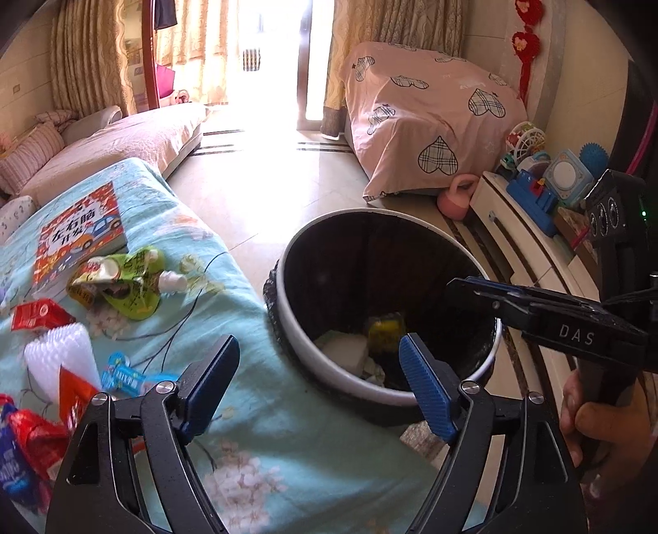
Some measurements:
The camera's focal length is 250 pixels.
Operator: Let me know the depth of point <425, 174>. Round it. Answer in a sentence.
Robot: The depth is 103 centimeters.
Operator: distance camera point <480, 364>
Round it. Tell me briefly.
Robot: 15 centimeters, roughly.
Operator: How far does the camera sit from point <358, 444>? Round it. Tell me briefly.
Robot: Approximately 14 centimeters.
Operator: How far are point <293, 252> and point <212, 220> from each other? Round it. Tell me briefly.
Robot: About 100 centimeters.
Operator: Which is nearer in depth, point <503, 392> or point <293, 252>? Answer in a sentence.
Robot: Pretty sure it's point <293, 252>.
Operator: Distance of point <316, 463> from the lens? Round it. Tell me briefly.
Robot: Roughly 13 centimeters.
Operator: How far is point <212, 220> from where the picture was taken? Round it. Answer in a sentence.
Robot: It's 108 centimeters away.
